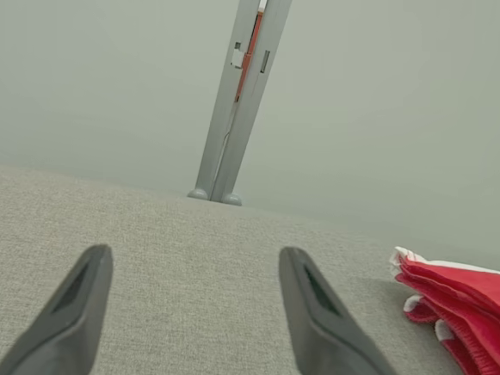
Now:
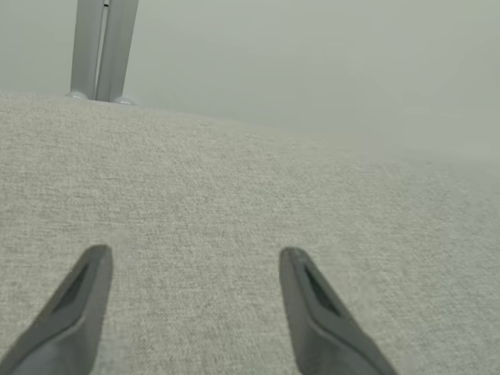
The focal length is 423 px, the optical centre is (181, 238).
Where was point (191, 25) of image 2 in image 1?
[290, 144]
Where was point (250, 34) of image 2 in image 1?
[336, 151]
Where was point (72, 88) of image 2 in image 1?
[196, 185]
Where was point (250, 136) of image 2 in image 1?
[329, 234]
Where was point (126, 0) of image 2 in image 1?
[242, 127]
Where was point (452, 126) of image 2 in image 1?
out of view
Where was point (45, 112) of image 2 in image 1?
[204, 213]
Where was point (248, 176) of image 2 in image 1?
[326, 260]
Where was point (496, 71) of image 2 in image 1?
out of view
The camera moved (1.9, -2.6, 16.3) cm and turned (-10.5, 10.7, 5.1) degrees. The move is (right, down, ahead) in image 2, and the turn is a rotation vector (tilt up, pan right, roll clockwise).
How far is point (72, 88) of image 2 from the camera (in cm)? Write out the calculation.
Match in image 1: (196, 185)
Lens distortion: small
Without the rotation = (196, 185) rotated by (10.5, -10.7, -5.1) degrees = (107, 105)
Parallax in x = 107 - 72 = 35 px
Pixels from centre = 107 - 181 = -74 px
Depth = (focal length × move right - pixels from centre × move ahead) / parallax = (423 × 1.9 - (-74) × 16.3) / 35 = (803.7 - (-1206.2)) / 35 = 2009.9 / 35 = 57.4 cm
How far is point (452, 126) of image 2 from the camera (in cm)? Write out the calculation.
Match in image 1: out of view, so can't triangulate
Estimated depth ≈ 83.2 cm
